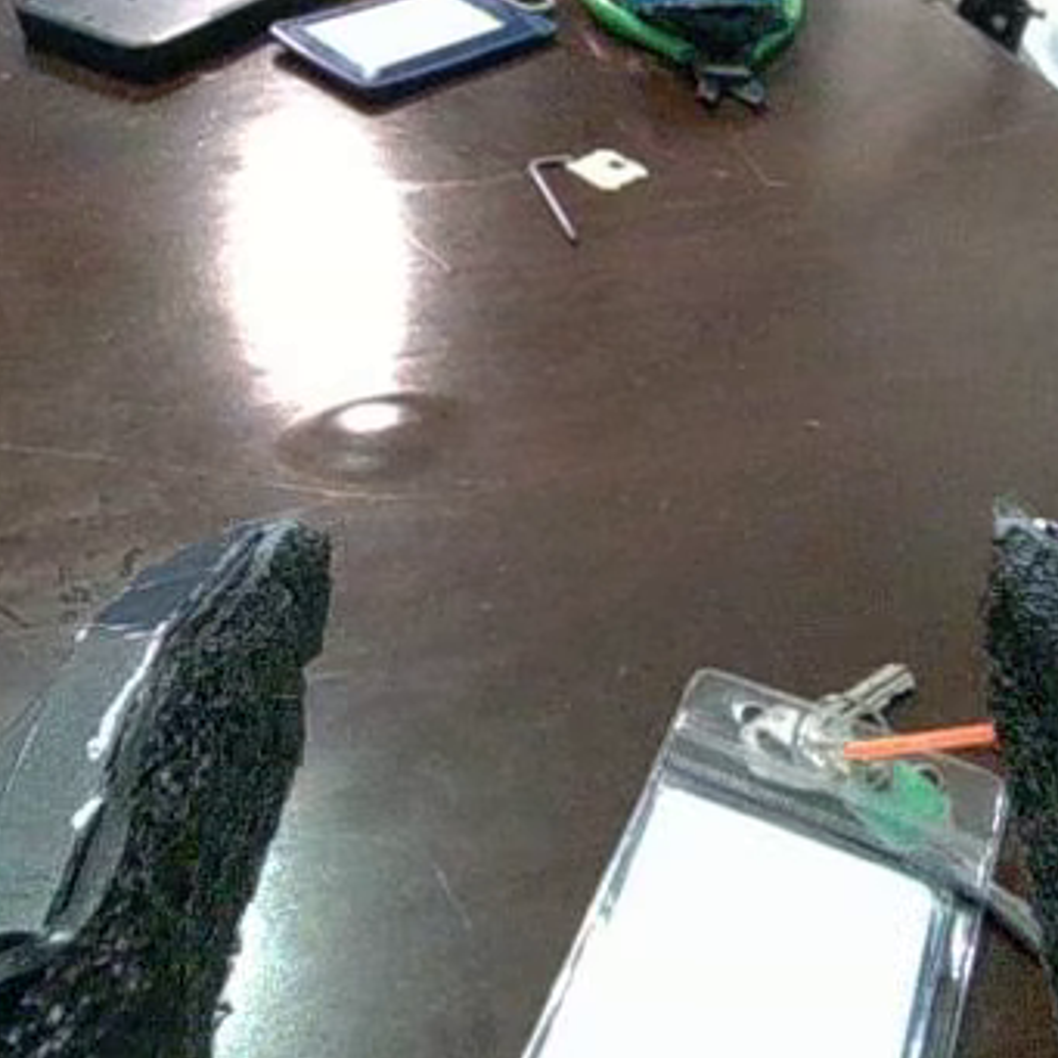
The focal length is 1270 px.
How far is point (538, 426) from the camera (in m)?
0.343
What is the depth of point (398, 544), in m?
0.304
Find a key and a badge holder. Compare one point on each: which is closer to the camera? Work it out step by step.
Key: at (826, 708), depth ≈ 26.8 cm
Badge holder: at (733, 947), depth ≈ 22.4 cm
Depths: 22.4 < 26.8
Closer: badge holder
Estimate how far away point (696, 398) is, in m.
0.357
